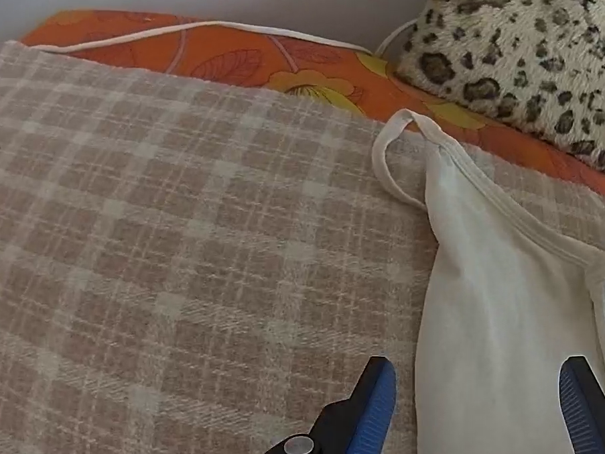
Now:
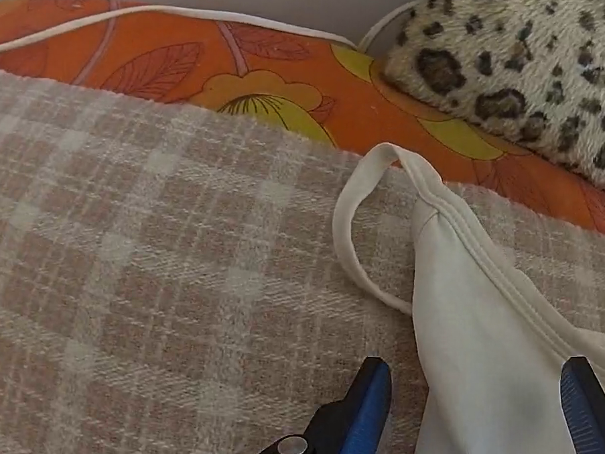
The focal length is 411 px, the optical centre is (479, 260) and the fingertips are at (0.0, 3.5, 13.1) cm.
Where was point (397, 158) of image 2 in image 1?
[412, 118]
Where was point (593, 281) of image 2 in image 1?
[555, 208]
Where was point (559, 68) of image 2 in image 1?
[522, 61]
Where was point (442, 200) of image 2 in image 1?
[446, 143]
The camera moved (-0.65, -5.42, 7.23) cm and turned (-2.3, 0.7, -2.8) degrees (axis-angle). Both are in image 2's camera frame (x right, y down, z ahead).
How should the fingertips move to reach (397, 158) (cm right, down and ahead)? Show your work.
In image 1: (412, 118)
Lens distortion: too large to triangulate
Depth by eye ≈ 15.1 cm
Right of the camera ≈ -3.1 cm
Down from the camera ≈ -3.9 cm
From the fingertips = (right, down, depth) - fingertips = (-3.1, -3.9, 15.1) - (0.0, 3.5, 13.1) = (-3.1, -7.4, 2.0) cm
Would closing now pinch that exact spot? no
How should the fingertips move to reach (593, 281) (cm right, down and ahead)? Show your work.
In image 1: (555, 208)
Lens distortion: small
Corrected for the turn = (555, 208) rotated by (2.3, -0.7, 2.8) degrees = (553, 195)
Parallax in y = 195 - 281 = -86 px
Pixels from centre = 195 - 260 = -65 px
Depth = (focal length · move down - pixels from centre · move ahead) / parallax = (411 · (-5.42) - (-65) · 7.23) / (-86) = (-2227.62 - (-469.95)) / (-86) = -1757.67 / (-86) = 20.4 cm
Right of the camera = (x - centre x) · depth / focal length = (593 - 479) · 20.4 / 411 = 5.7 cm
Down from the camera = (y - centre y) · depth / focal length = (281 - 260) · 20.4 / 411 = 1.0 cm
From the fingertips = (right, down, depth) - fingertips = (5.7, 1.0, 20.4) - (0.0, 3.5, 13.1) = (5.7, -2.5, 7.3) cm
Would closing now pinch that exact spot? no
